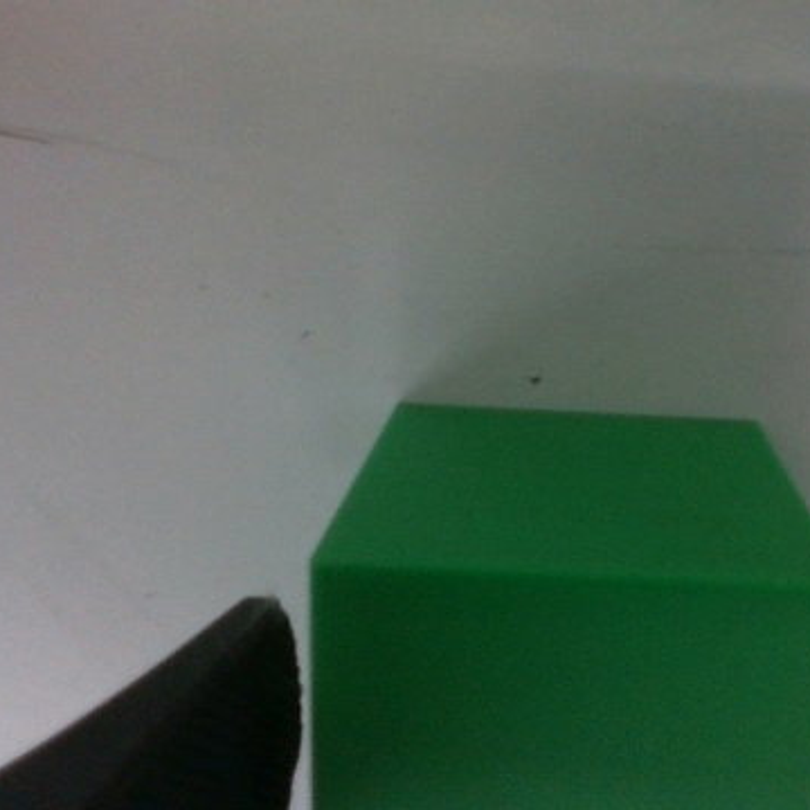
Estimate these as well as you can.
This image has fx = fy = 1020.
(1) The green cube: how do the jaws need to move on all three axes to get there?
Solution: Left 0.3 cm / up 1.6 cm / back 0.8 cm
